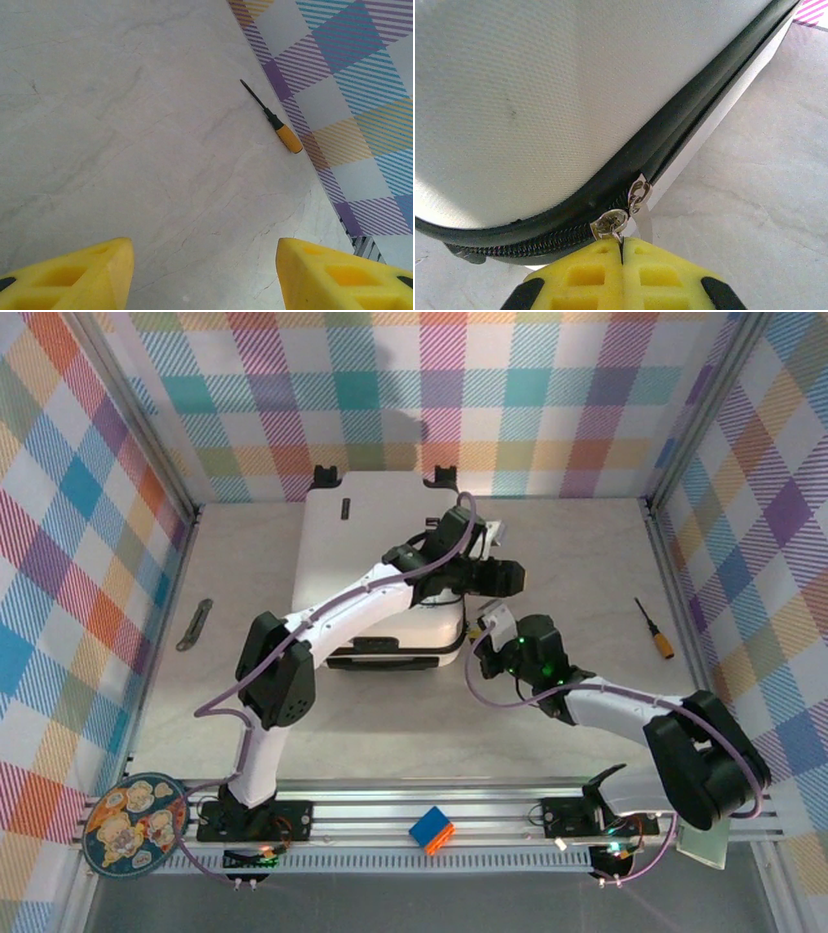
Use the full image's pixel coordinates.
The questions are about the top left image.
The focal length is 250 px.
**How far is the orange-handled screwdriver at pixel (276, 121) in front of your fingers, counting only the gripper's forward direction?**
roughly 35.0 cm

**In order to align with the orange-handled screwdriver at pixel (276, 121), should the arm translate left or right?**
right

